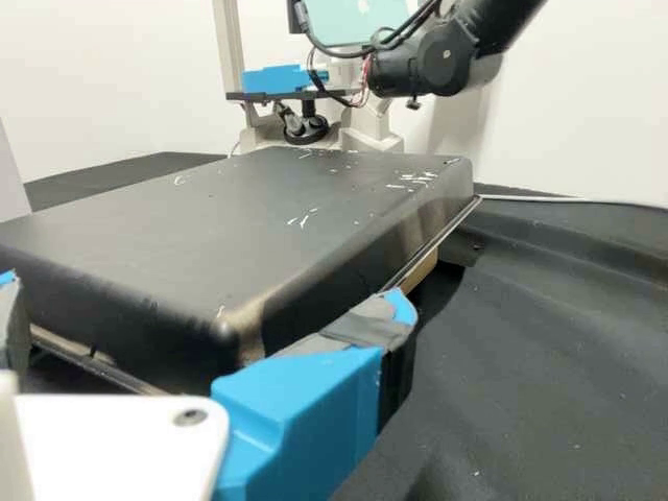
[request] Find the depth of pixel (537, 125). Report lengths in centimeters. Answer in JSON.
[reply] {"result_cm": 67.5}
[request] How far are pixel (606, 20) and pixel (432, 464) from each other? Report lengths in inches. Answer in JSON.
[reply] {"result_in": 23.4}
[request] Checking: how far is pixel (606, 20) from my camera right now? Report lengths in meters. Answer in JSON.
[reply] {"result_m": 0.589}
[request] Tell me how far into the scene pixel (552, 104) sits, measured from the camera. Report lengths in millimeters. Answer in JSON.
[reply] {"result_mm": 655}
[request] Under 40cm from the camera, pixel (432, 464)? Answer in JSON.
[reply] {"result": true}
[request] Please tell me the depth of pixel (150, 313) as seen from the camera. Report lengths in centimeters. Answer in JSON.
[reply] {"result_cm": 22.5}
